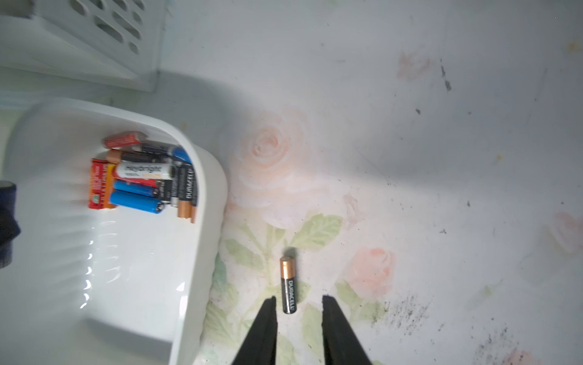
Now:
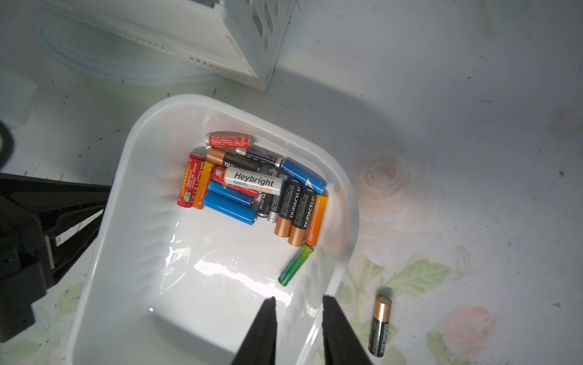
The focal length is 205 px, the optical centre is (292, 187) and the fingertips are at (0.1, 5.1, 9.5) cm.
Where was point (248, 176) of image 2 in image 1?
[137, 167]
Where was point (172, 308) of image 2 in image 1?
[103, 309]
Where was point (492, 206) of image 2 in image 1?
[366, 153]
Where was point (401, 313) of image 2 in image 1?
[309, 269]
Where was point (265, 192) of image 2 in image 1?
[159, 179]
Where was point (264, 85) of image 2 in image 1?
[149, 86]
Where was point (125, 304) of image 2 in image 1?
[50, 310]
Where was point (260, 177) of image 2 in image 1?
[148, 166]
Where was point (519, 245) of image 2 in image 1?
[397, 183]
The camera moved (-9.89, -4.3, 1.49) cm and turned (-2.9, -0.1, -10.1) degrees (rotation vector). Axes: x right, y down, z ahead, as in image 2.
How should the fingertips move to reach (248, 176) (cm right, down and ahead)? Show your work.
Same point in image 1: (137, 167)
Lens distortion: small
Without the rotation = (137, 167) rotated by (2.9, 0.1, 10.1) degrees = (143, 129)
Shift in x = 143 - 248 = -105 px
Pixels from centre = 143 - 292 = -149 px
Depth = (focal length · move right - pixels from centre · move ahead) / shift = (205 · (-9.89) - (-149) · 1.49) / (-105) = (-2027.45 - (-222.01)) / (-105) = -1805.44 / (-105) = 17.2 cm
Right of the camera = (x - centre x) · depth / focal length = (248 - 292) · 17.2 / 205 = -3.7 cm
Down from the camera = (y - centre y) · depth / focal length = (176 - 187) · 17.2 / 205 = -0.9 cm
From the fingertips = (right, down, depth) - fingertips = (-3.7, -0.9, 17.2) - (0.1, 5.1, 9.5) = (-3.8, -6.0, 7.7) cm
Between the fingers? no
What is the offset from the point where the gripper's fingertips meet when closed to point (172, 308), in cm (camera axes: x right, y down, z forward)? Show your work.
Same point in image 1: (103, 309)
Lens distortion: small
Without the rotation = (103, 309) rotated by (2.9, 0.1, 10.1) degrees = (91, 262)
Shift in x = 91 - 172 = -81 px
Pixels from centre = 91 - 292 = -201 px
Depth = (focal length · move right - pixels from centre · move ahead) / shift = (205 · (-9.89) - (-201) · 1.49) / (-81) = (-2027.45 - (-299.49)) / (-81) = -1727.96 / (-81) = 21.3 cm
Right of the camera ≈ -12.5 cm
Down from the camera ≈ 11.8 cm
From the fingertips = (right, down, depth) - fingertips = (-12.5, 11.8, 21.3) - (0.1, 5.1, 9.5) = (-12.6, 6.7, 11.8) cm
Between the fingers? no
